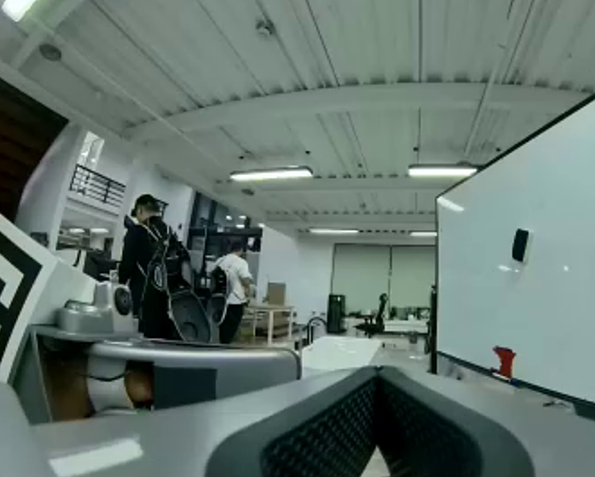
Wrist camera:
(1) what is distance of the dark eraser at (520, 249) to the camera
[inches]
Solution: It's about 23.3 in away.
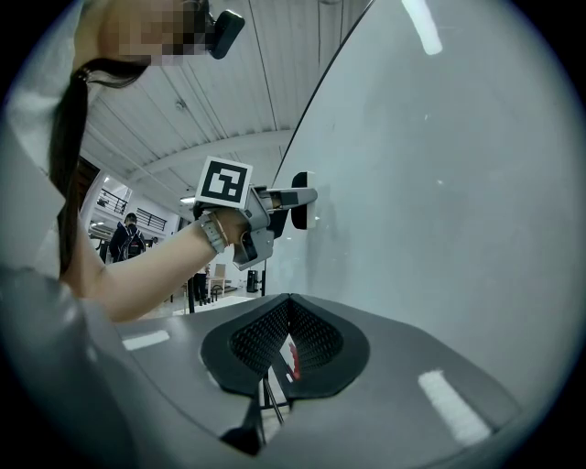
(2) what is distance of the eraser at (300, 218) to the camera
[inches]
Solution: It's about 9.8 in away.
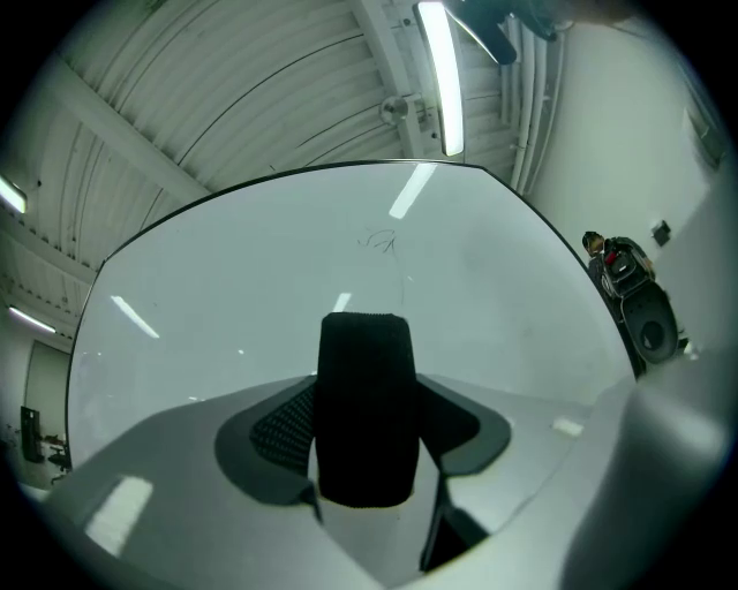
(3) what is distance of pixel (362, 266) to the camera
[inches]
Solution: It's about 6.0 in away.
